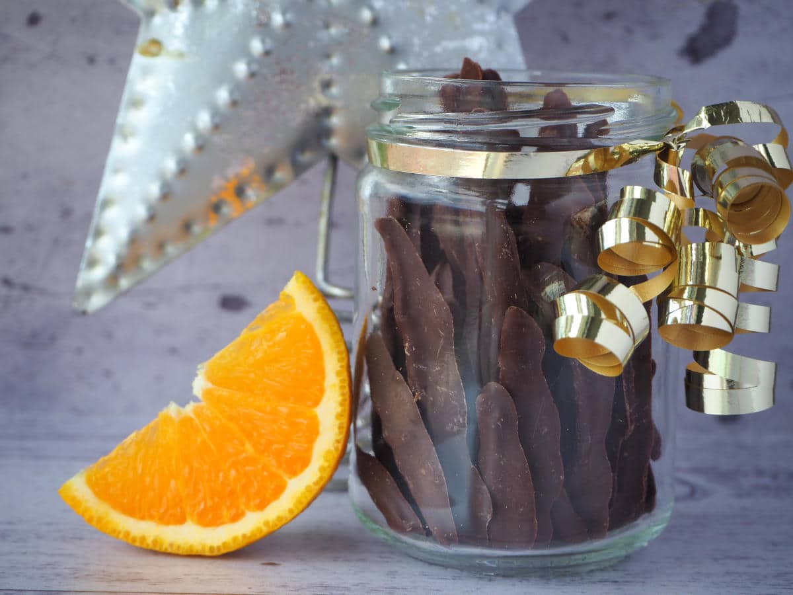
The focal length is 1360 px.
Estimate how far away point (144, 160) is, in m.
0.360
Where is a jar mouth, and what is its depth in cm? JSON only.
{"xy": [522, 108], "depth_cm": 29.9}
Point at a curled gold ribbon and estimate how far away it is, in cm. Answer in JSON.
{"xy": [659, 243], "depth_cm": 29.1}
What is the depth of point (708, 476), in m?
0.399
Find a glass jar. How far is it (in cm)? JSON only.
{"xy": [488, 329], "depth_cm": 30.4}
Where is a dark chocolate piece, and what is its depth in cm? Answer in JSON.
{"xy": [435, 377], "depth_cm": 31.0}
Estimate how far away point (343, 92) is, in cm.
36.4
